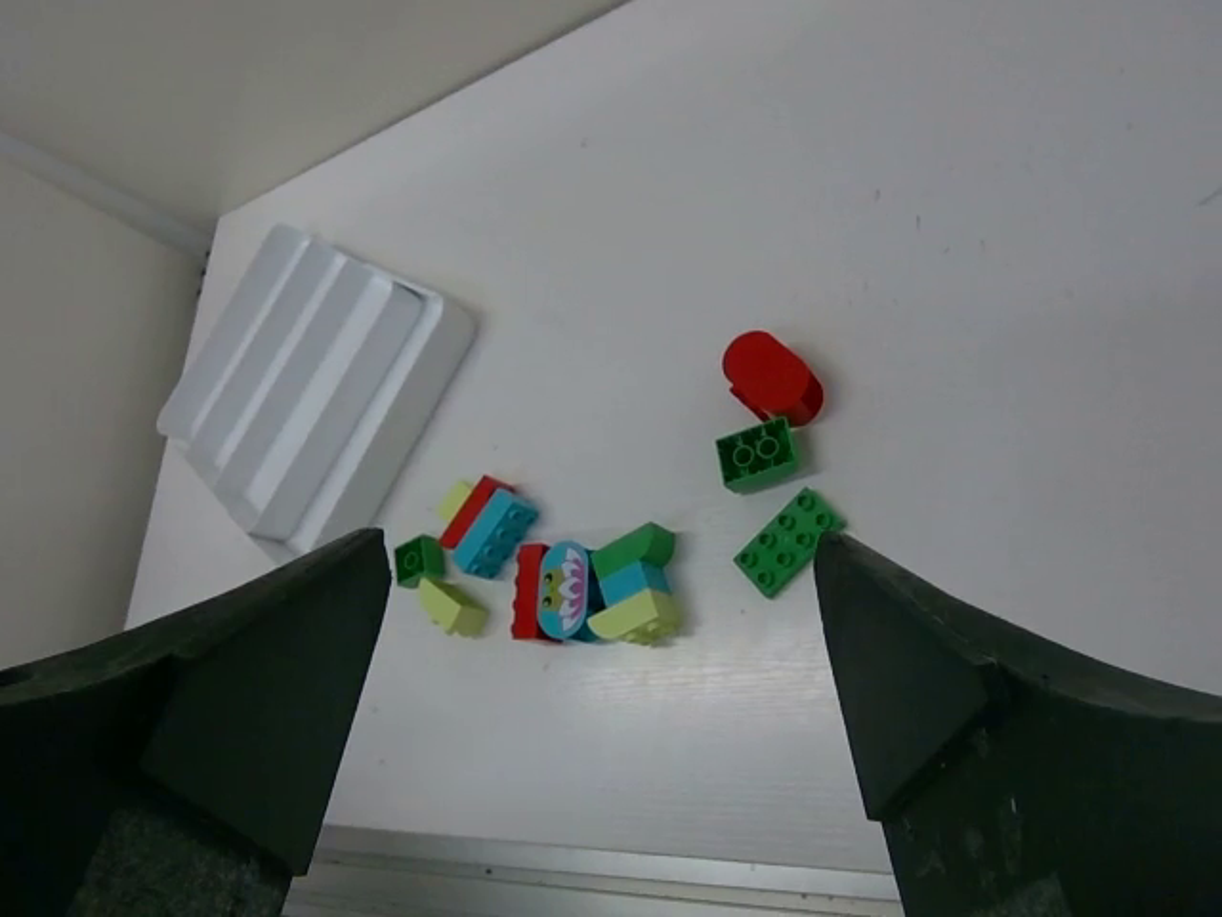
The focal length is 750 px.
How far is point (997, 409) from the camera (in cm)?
41.2
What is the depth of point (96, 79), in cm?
76.1
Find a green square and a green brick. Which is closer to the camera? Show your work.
Green square: pixel (417, 558), depth ≈ 57.2 cm
Green brick: pixel (778, 553), depth ≈ 43.9 cm
Compare the depths: 43.9 < 57.2
Closer to the camera: green brick
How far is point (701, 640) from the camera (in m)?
0.459
